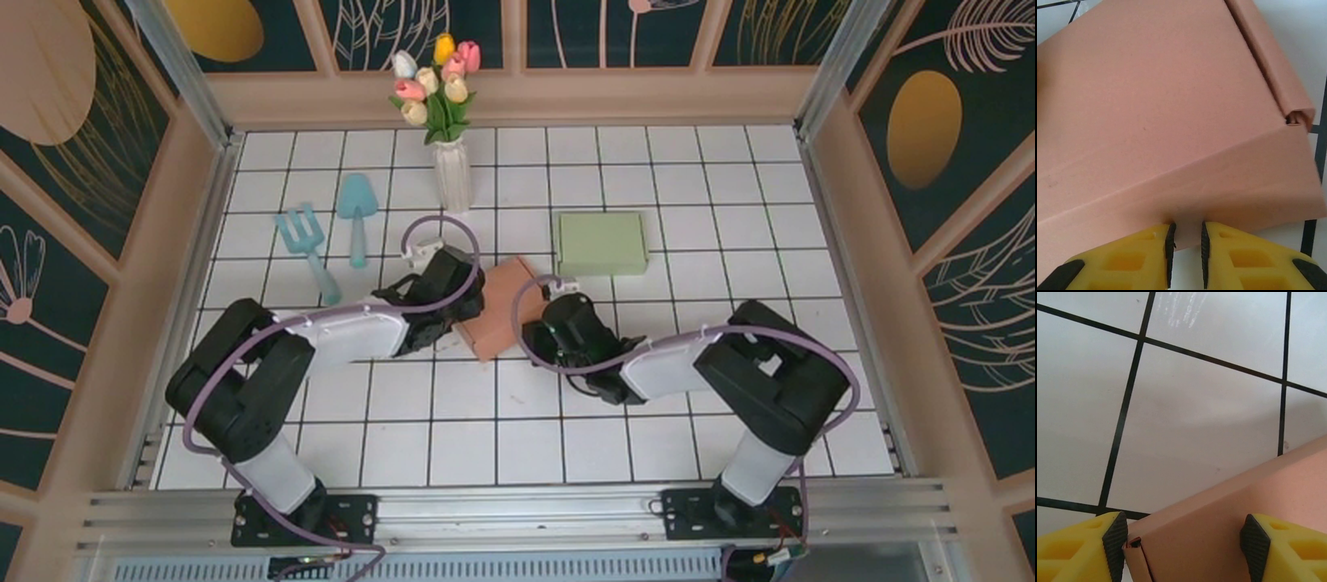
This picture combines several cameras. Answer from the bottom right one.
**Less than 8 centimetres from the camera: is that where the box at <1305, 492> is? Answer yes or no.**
no

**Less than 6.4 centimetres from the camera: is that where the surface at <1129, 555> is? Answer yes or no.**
no

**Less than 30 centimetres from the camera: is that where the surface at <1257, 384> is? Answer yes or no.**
yes

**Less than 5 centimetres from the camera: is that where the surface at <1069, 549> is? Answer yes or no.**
no

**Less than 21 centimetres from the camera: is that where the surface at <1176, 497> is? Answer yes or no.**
yes

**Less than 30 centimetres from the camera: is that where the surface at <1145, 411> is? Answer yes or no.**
yes

